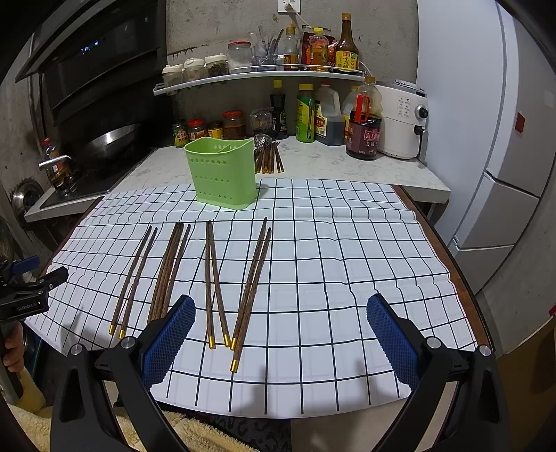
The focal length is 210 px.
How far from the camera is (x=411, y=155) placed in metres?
0.672

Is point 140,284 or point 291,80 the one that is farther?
point 291,80

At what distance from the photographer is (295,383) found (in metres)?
0.202

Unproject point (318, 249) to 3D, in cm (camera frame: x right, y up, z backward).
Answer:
(6.3, -2.0, -35.5)

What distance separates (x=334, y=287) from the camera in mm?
298

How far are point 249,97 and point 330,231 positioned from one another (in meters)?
0.691

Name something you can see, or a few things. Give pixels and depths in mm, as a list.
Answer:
- checked cloth [348, 261]: 336 mm
- green holder [222, 174]: 401 mm
- desk [428, 284]: 289 mm

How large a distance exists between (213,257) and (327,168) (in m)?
0.429

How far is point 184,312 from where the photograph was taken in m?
0.095

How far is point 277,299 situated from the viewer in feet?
0.941

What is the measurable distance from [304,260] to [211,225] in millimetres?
194

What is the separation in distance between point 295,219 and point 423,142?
592mm

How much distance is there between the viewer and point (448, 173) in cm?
56.4

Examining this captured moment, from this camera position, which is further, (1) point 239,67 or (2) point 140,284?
(1) point 239,67

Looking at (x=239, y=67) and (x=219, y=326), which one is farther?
(x=239, y=67)

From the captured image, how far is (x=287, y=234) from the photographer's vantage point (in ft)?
1.263

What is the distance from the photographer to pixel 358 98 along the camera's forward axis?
1.779ft

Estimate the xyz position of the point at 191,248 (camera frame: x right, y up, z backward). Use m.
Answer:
(-0.160, -0.018, -0.361)
